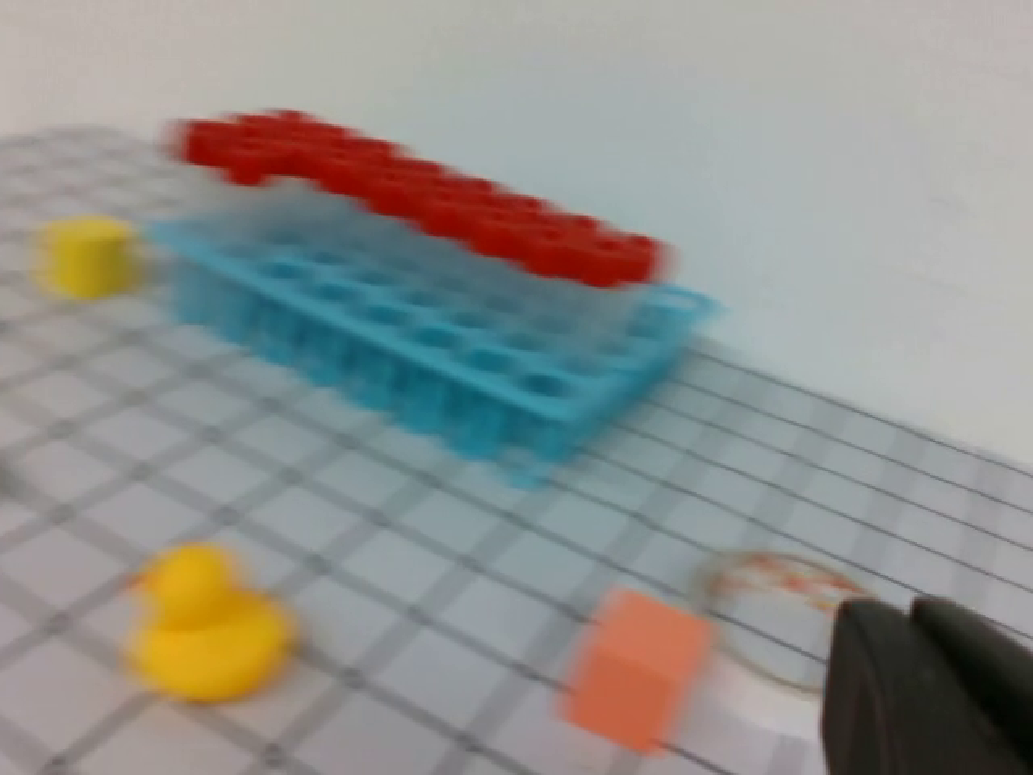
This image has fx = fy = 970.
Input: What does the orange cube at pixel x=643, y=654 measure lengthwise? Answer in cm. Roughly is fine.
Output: 5
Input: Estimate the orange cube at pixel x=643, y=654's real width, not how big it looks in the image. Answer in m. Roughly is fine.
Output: 0.03
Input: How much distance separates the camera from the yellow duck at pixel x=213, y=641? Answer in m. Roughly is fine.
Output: 0.30
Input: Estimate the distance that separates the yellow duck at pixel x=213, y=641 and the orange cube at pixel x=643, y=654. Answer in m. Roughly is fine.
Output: 0.13
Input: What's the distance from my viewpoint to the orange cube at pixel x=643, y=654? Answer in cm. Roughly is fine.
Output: 31
